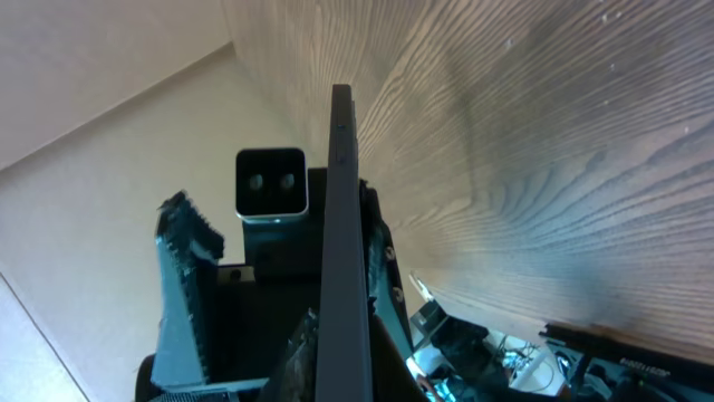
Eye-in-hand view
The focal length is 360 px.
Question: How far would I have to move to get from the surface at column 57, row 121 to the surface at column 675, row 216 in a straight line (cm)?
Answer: 91.1 centimetres

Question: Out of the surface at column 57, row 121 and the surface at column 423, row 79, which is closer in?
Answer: the surface at column 423, row 79

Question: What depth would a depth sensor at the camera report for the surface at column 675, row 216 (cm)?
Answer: 23.1 centimetres

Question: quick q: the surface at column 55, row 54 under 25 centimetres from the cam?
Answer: no

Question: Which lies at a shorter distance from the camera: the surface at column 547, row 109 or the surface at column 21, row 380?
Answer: the surface at column 547, row 109

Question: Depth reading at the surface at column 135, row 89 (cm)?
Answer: 75.5 centimetres

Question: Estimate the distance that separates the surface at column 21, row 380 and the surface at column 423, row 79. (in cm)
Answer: 93.2 centimetres

